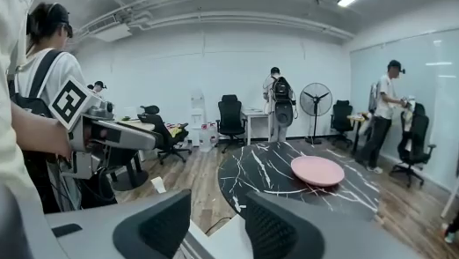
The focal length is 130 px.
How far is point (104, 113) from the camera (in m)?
0.202
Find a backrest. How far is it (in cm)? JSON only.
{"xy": [229, 107], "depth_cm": 277.5}
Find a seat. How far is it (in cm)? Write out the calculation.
Position in the image: (231, 126)
Edges: (217, 124), (245, 121)
Span in pixels = √((245 − 217)² + (124 − 121)²) = 28 px
Physical span ≈ 60.0 cm
Distance from the camera = focal length × physical span / span in pixels = 130 × 60.0 / 28 = 278.6 cm
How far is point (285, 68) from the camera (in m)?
2.723
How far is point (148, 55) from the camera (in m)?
2.791
